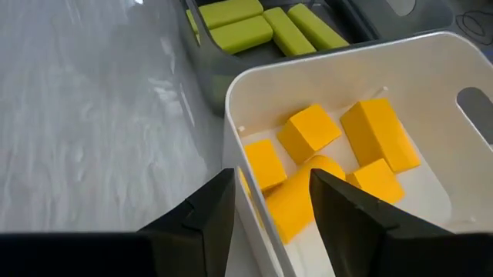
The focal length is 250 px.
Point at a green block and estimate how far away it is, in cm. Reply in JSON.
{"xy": [291, 41], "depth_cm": 23.8}
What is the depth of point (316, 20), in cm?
25.8
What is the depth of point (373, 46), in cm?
16.6
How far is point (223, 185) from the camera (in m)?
0.09
